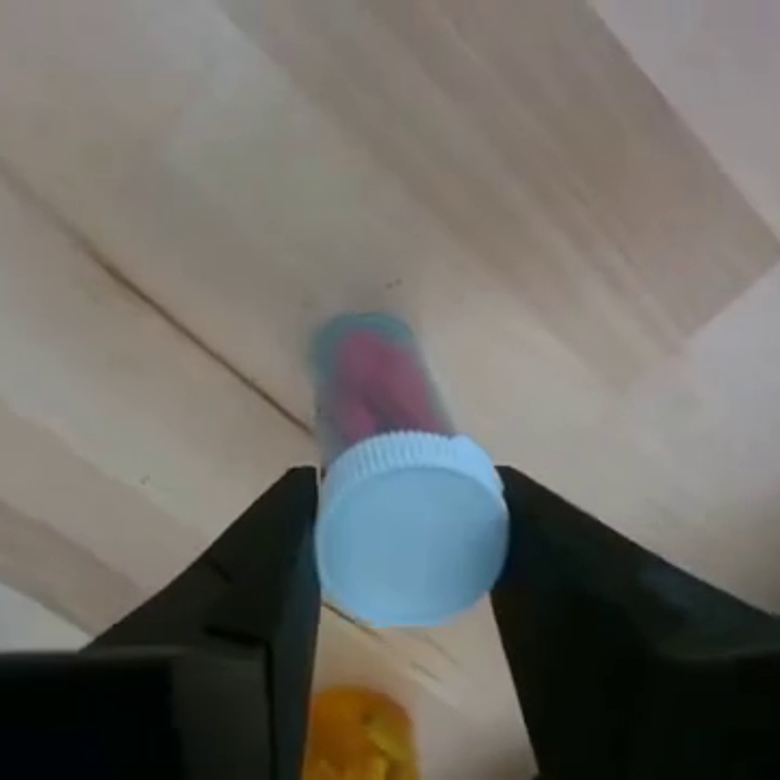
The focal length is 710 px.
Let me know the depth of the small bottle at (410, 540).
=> 9.0 centimetres
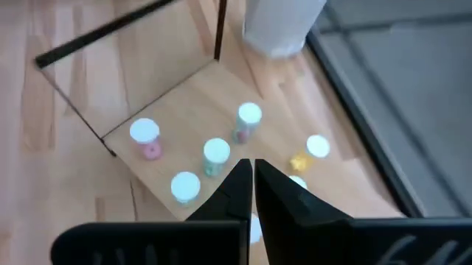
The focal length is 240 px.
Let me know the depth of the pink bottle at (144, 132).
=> 23.3 centimetres
